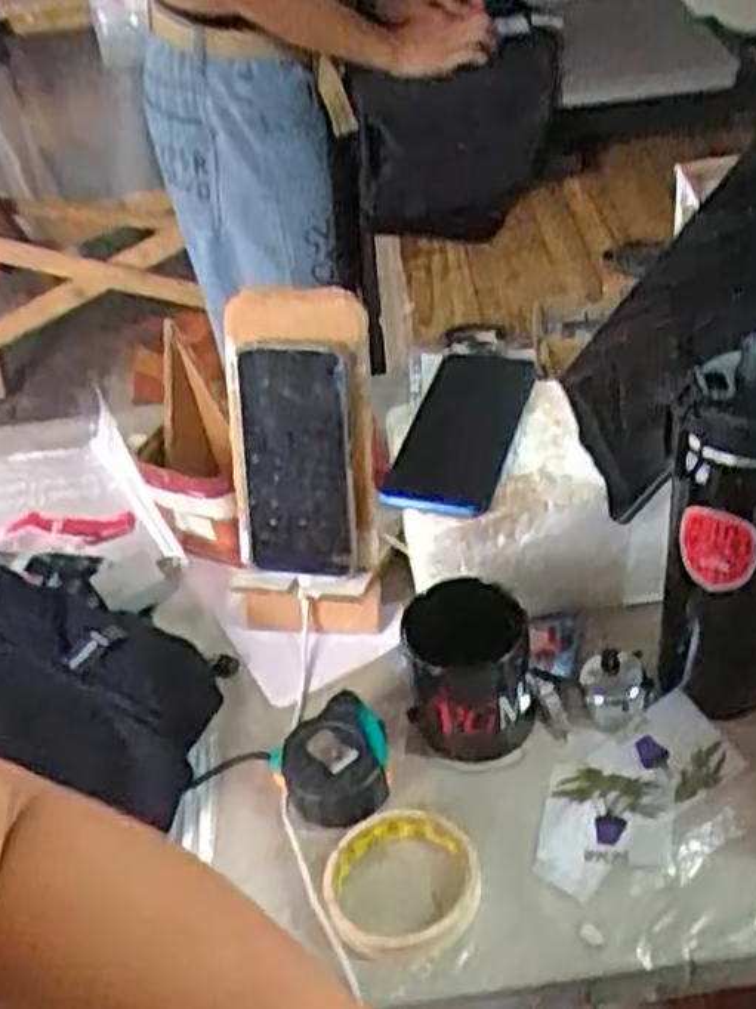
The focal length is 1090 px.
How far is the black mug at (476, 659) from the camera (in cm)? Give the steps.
Edge pixels: (468, 576), (468, 763)
Real span ≈ 12.5 cm
Apparent span = 763 - 576 = 187 px
Distance from the camera = focal length * real span / apparent span = 1090 * 12.5 / 187 = 72.9 cm
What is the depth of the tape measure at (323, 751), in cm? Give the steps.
Edge pixels: (289, 806), (385, 729)
Real span ≈ 8.2 cm
Apparent span = sqrt((385 - 289)^2 + (806 - 729)^2) = 123 px
Distance from the camera = focal length * real span / apparent span = 1090 * 8.2 / 123 = 72.7 cm
